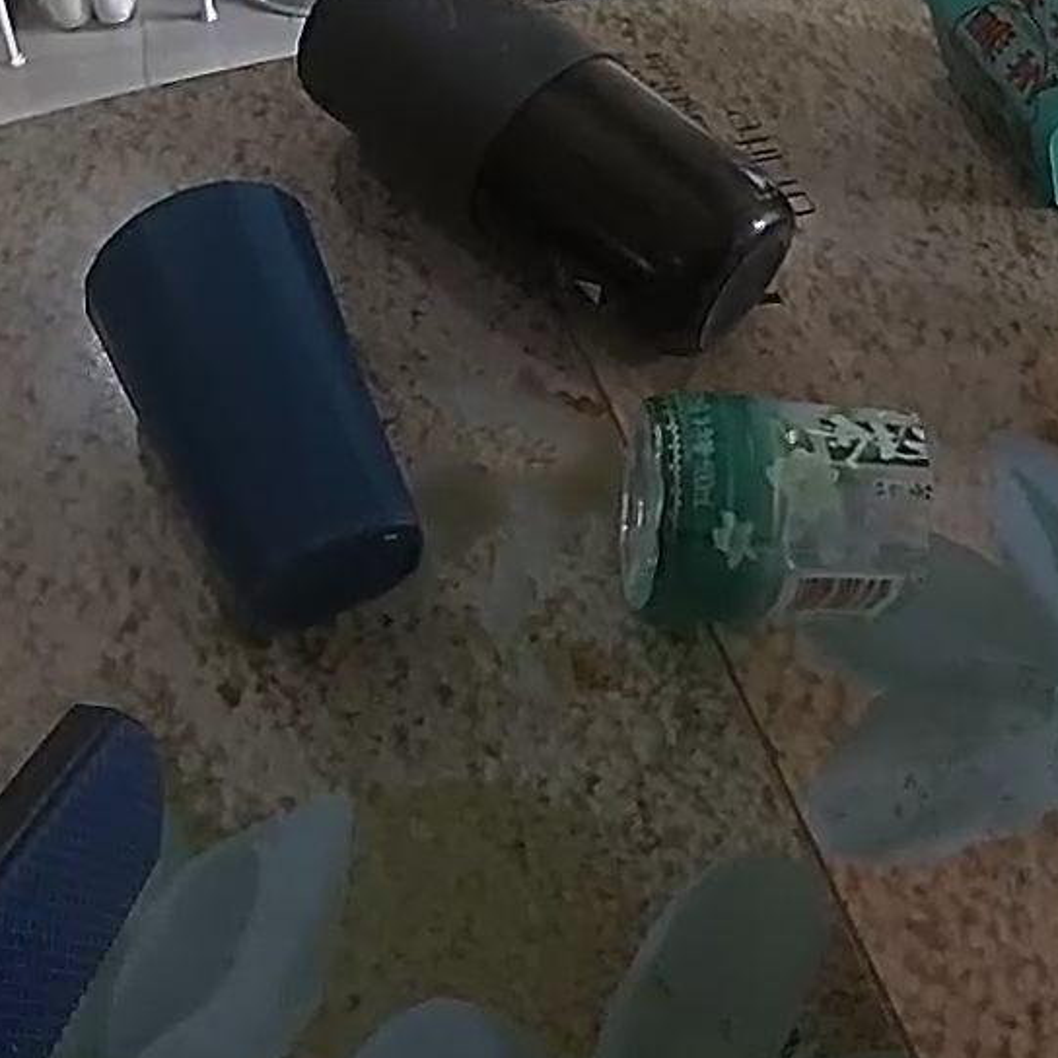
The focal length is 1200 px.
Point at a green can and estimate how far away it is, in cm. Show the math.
Pixel: (775, 508)
Edges: (777, 399), (777, 623)
Size in pixels = 623 - 399 = 224 px
Physical size ≈ 5.9 cm
Distance from the camera = focal length × physical size / size in pixels = 1200 × 5.9 / 224 = 31.6 cm
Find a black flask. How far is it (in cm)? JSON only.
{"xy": [549, 144], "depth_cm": 36.2}
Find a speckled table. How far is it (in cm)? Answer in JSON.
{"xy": [897, 1029], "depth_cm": 27.8}
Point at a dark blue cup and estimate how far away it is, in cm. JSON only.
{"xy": [249, 403], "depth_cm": 29.5}
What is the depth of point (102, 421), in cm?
35.1
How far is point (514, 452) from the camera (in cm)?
36.8
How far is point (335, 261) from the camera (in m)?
0.40
